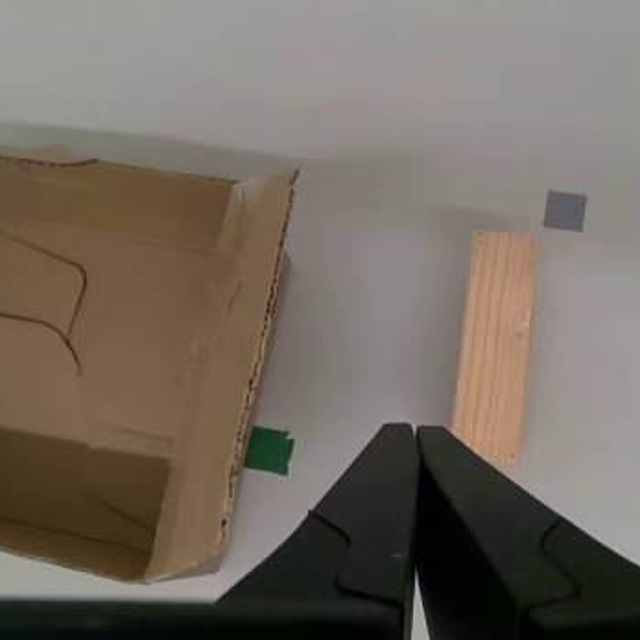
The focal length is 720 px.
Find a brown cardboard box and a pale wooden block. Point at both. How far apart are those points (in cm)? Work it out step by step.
Brown cardboard box: pixel (26, 379), depth ≈ 45.9 cm
Pale wooden block: pixel (498, 345), depth ≈ 37.5 cm
Offset across the image ≈ 28.6 cm
Depth offset = 45.9 - 37.5 = 8.4 cm
Straight-line distance = sqrt(offset across the image^2 + depth offset^2) = sqrt(28.6^2 + 8.4^2) = 29.8 cm
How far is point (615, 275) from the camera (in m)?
0.446
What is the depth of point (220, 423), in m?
0.289
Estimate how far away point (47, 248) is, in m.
0.488
